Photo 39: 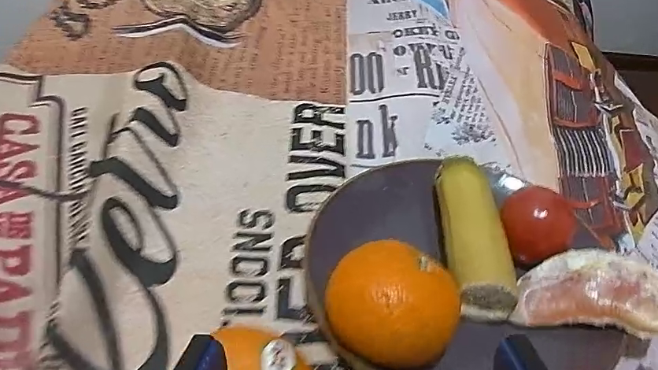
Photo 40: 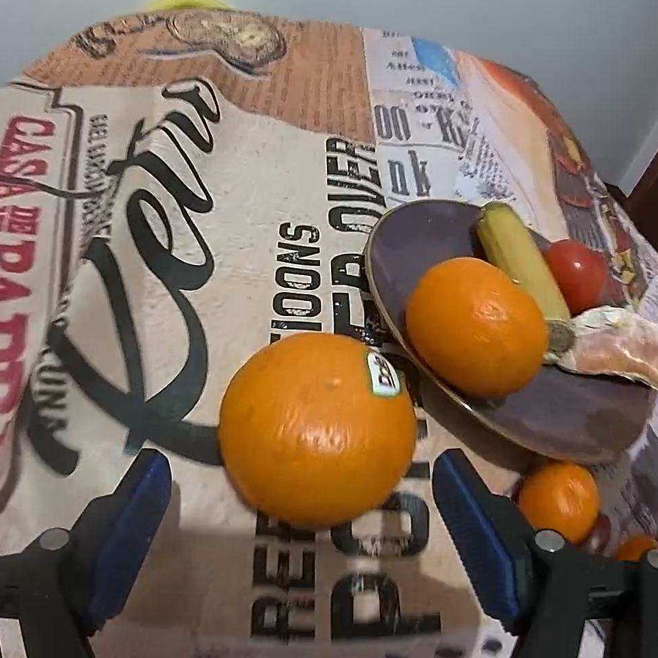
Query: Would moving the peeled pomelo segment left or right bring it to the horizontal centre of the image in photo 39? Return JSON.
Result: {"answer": "left"}
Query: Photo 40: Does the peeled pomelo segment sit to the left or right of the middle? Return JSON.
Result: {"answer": "right"}
